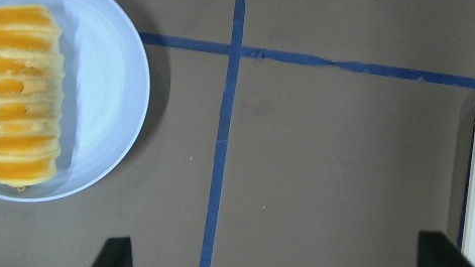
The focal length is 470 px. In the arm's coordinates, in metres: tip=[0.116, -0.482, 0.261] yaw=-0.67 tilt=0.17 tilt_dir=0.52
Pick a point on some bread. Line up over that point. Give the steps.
Bread: at (20, 75)
Where the gripper would land: (233, 153)
Error right in the image ≈ -0.171 m
Error up in the image ≈ 0.074 m
Image right, in the arm's axes = (cos(yaw), sin(yaw)) = (cos(-0.67), sin(-0.67)) = (0.784, -0.621)
Image up, in the arm's axes = (-sin(yaw), cos(yaw)) = (0.621, 0.784)
Move = error right × image right + error up × image up = -0.171 × (0.784, -0.621) + 0.074 × (0.621, 0.784) = (-0.088, 0.164) m
Goal = tip + move = (0.116, -0.482) + (-0.088, 0.164) = (0.028, -0.318) m
Length of the move = √((-0.088)² + 0.164²) = 0.186 m
Lined up before moving (within 0.02 m)? 0.186 ≥ 0.02, so no
